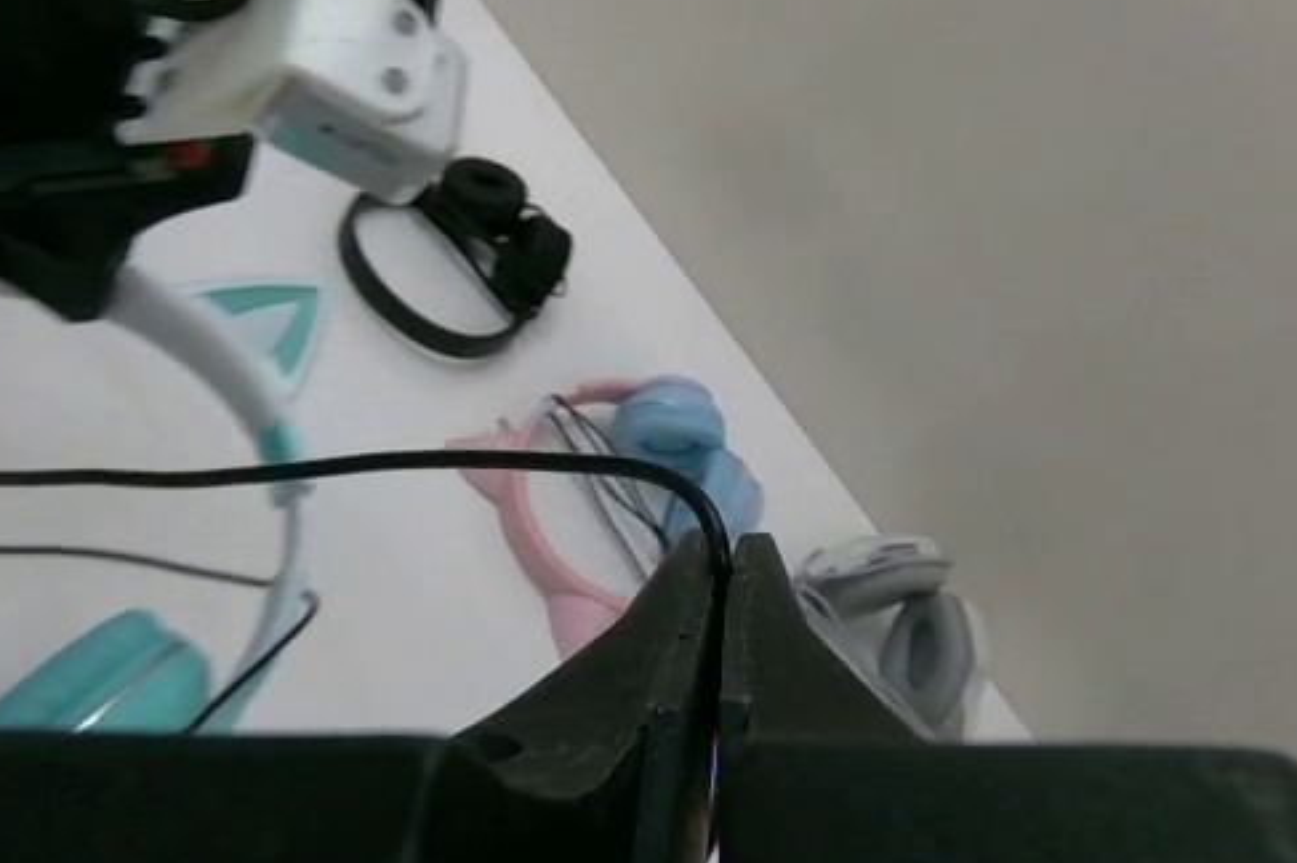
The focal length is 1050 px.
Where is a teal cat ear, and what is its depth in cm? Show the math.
Location: (278, 318)
Edges: (244, 342), (303, 283)
Span in pixels = sqrt((303 - 244)^2 + (342 - 283)^2) = 83 px
Real span ≈ 2.9 cm
Distance from the camera = focal length * real span / span in pixels = 1050 * 2.9 / 83 = 36.7 cm
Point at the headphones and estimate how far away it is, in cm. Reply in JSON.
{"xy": [131, 677], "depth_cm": 29.3}
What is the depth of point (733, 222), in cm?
95.3
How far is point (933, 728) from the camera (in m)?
0.834
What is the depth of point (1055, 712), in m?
0.980
